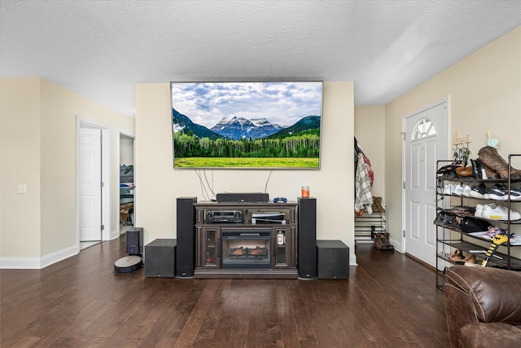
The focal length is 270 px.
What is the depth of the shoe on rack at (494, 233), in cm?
243.4
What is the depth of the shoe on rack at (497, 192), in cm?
234.4
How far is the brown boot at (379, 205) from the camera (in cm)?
484.0
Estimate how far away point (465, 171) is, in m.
2.705
